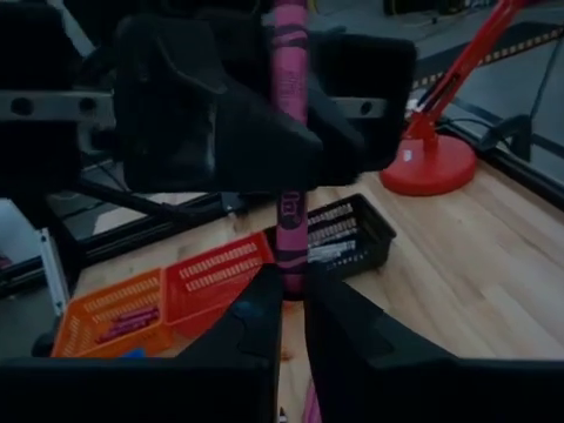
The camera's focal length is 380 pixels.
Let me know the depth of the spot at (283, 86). ~98 millimetres
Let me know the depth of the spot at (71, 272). ~662 millimetres
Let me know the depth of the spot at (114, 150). ~142 millimetres
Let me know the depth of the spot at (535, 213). ~519 millimetres
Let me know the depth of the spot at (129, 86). ~119 millimetres
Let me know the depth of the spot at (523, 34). ~3299 millimetres
